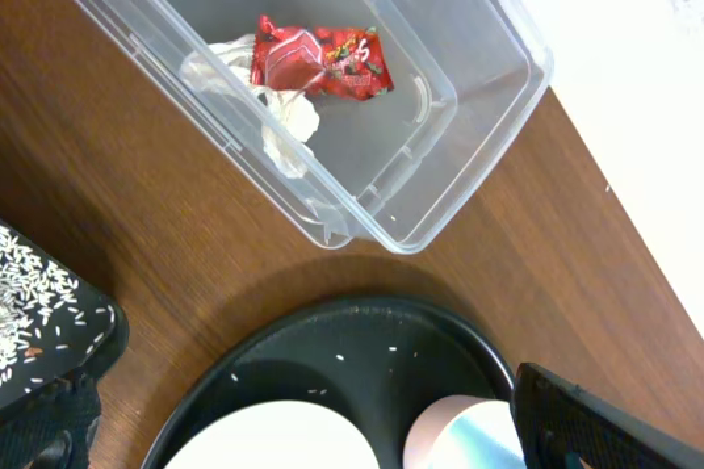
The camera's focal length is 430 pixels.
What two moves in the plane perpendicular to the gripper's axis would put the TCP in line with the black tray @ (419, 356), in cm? It's 9.7 cm right and 18.6 cm down in the gripper's frame.
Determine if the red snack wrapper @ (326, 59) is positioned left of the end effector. No
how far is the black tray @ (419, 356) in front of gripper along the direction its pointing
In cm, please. Estimated 21.9 cm.
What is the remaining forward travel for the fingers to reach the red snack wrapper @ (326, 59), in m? Still 0.270 m.
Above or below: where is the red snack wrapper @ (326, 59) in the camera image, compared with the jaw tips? In the camera image, the red snack wrapper @ (326, 59) is above the jaw tips.
